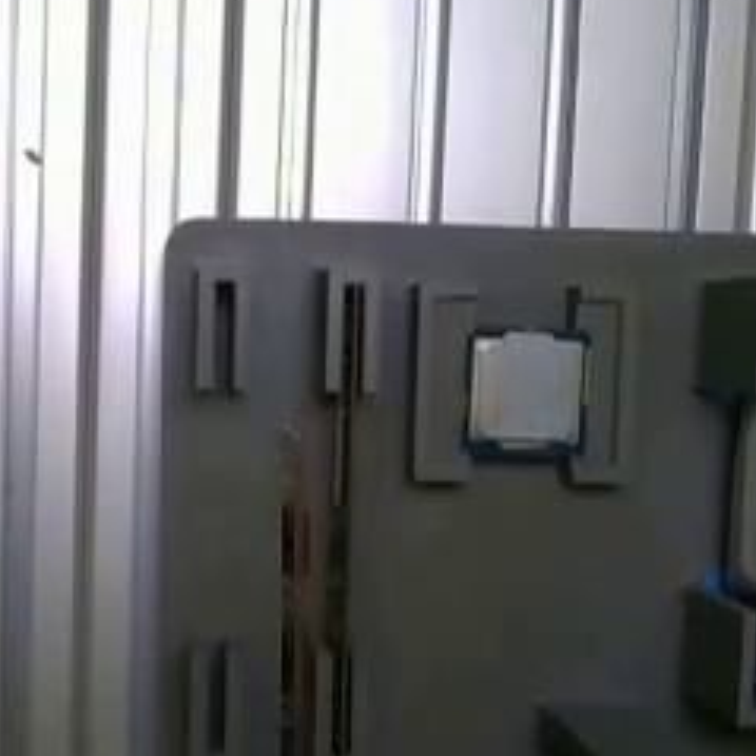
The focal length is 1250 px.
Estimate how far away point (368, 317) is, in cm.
34.6
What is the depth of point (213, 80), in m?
0.37
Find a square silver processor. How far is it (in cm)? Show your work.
Position in the image: (526, 390)
Edge pixels: (523, 454), (529, 331)
Apparent span = √((529 - 523)² + (454 - 331)²) = 123 px
True span ≈ 3.5 cm
Distance from the camera = focal length × true span / apparent span = 1250 × 3.5 / 123 = 35.6 cm
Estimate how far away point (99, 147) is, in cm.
36.7
